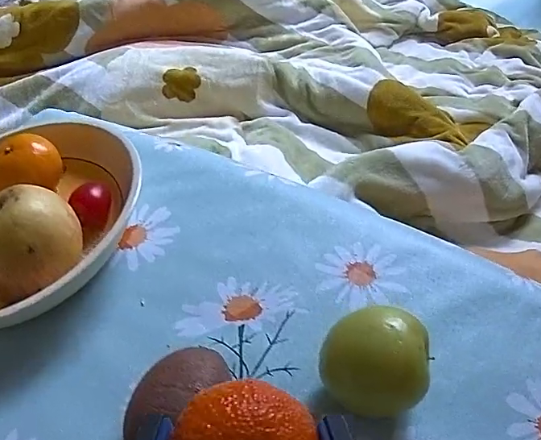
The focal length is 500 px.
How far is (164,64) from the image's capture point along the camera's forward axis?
0.793 metres

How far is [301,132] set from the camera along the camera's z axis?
2.348 ft

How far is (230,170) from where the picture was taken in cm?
37.6

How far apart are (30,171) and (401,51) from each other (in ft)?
2.688

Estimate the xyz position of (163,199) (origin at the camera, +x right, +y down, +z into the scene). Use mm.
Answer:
(-77, -16, 356)

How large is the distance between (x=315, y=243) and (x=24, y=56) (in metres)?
0.832

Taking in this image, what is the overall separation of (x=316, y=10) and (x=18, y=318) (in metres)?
0.836

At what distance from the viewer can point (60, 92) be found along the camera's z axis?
0.780 m

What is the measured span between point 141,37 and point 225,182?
647mm

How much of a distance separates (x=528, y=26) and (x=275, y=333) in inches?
54.10

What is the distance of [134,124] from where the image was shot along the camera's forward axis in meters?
0.770

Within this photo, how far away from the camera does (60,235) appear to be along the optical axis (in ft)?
0.879

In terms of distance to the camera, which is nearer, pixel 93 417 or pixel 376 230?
pixel 93 417

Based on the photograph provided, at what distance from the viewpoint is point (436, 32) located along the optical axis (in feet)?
3.209

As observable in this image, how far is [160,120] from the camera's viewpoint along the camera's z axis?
0.767m

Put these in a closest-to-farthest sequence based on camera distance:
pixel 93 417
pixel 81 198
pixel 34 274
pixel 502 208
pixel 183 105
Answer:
pixel 93 417
pixel 34 274
pixel 81 198
pixel 502 208
pixel 183 105

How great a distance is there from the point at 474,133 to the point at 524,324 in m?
0.498

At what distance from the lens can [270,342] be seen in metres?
0.268

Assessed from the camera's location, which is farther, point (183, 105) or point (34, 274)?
point (183, 105)

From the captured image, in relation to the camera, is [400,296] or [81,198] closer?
[400,296]

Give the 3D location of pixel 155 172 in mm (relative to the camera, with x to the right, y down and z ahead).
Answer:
(-88, -38, 378)

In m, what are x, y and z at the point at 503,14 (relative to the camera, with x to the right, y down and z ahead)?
(0.674, -0.622, 1.246)

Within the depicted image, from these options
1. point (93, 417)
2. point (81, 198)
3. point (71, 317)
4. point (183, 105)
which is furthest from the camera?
point (183, 105)
